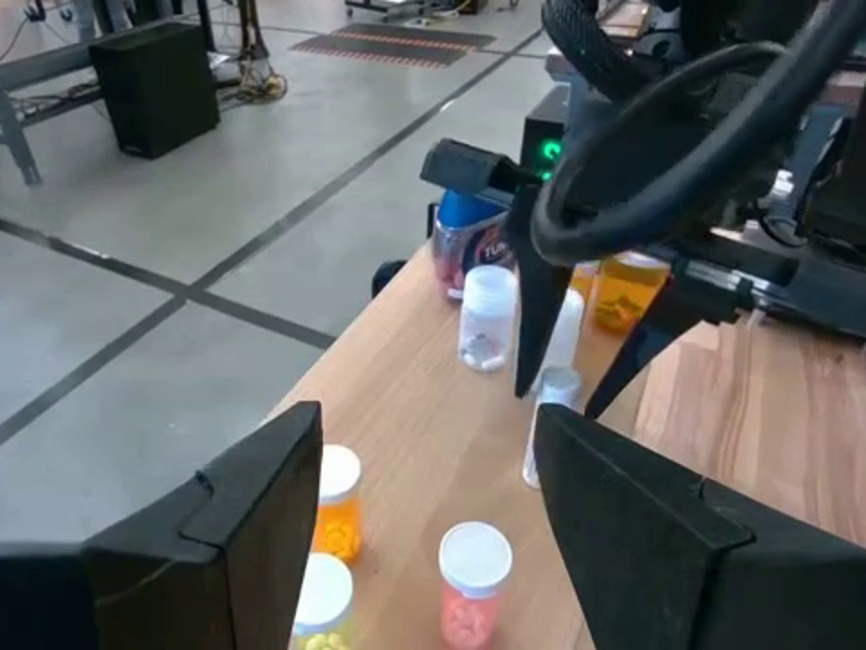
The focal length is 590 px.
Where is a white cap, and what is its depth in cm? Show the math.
Position in the image: (477, 547)
Edge pixels: (443, 536), (504, 579)
Size in pixels = sqrt((504 - 443)**2 + (579 - 536)**2) = 75 px
Real size ~ 2.6 cm
Distance = focal length * real size / size in pixels = 590 * 2.6 / 75 = 20.5 cm
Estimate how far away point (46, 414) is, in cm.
174.5
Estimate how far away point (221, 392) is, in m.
1.802
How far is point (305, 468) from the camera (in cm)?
8.8
